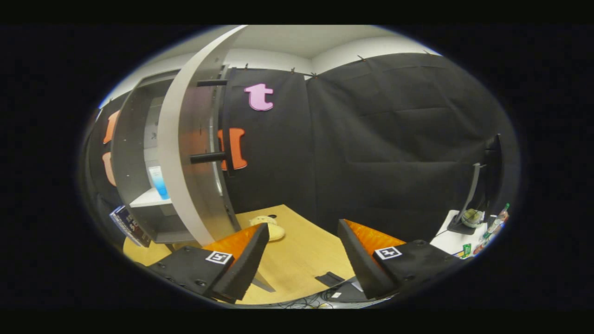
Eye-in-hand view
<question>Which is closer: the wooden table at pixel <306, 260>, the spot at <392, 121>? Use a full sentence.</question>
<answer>Of the wooden table at pixel <306, 260> and the spot at <392, 121>, the one in front from the camera's view is the wooden table at pixel <306, 260>.</answer>
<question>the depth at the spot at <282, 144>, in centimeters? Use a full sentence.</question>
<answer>The spot at <282, 144> has a depth from the camera of 111.4 centimeters.</answer>
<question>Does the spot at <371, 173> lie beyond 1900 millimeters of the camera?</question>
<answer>No.</answer>
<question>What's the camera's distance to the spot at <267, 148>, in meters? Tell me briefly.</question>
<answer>The spot at <267, 148> sits 1.064 meters from the camera.</answer>
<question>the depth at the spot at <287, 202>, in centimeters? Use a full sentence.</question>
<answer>Along the camera's viewing axis, the spot at <287, 202> is 117.1 centimeters out.</answer>
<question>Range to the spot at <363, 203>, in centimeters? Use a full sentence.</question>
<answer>The z-distance from the camera to the spot at <363, 203> is 95.6 centimeters.</answer>
